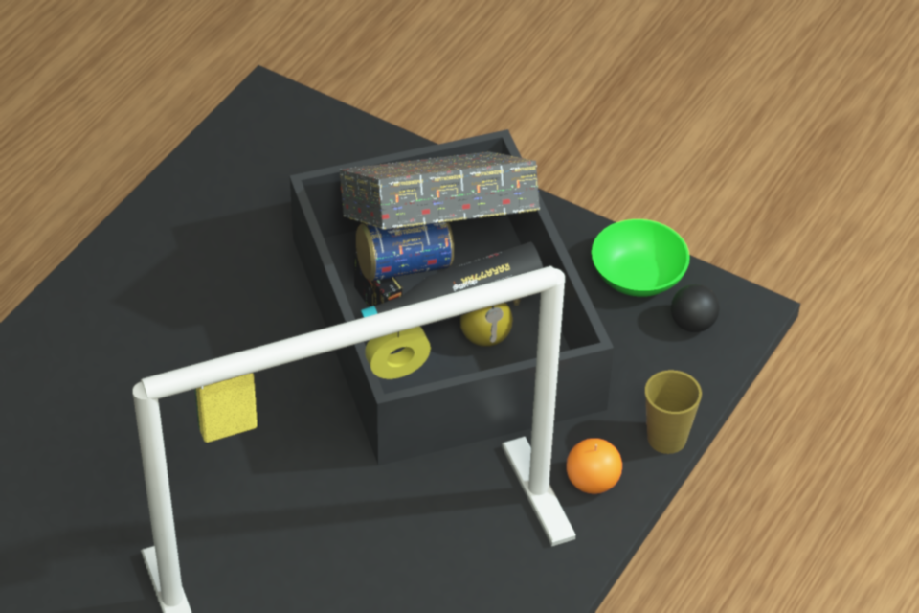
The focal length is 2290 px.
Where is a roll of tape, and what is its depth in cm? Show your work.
Position in the image: (401, 359)
Edges: (369, 362), (429, 345)
Span in pixels = √((429 - 369)² + (362 - 345)²) = 62 px
Actual span ≈ 6.9 cm
Distance from the camera = focal length × actual span / span in pixels = 2290 × 6.9 / 62 = 254.9 cm
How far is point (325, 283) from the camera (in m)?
2.892
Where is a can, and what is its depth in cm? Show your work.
Position in the image: (404, 249)
Edges: (357, 252), (453, 249)
Span in pixels = √((453 - 357)² + (252 - 249)²) = 96 px
Actual span ≈ 12.2 cm
Distance from the camera = focal length × actual span / span in pixels = 2290 × 12.2 / 96 = 291.0 cm
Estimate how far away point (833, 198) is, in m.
4.369
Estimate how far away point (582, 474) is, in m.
2.748
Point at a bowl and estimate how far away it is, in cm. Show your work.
Position in the image: (640, 257)
Edges: (593, 258), (688, 258)
Span in pixels = 688 - 593 = 95 px
Actual span ≈ 12.6 cm
Distance from the camera = focal length × actual span / span in pixels = 2290 × 12.6 / 95 = 303.7 cm
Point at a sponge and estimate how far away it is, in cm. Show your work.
Position in the image: (226, 407)
Edges: (197, 416), (253, 400)
Span in pixels = √((253 - 197)² + (416 - 400)²) = 58 px
Actual span ≈ 6.2 cm
Distance from the camera = focal length × actual span / span in pixels = 2290 × 6.2 / 58 = 244.8 cm
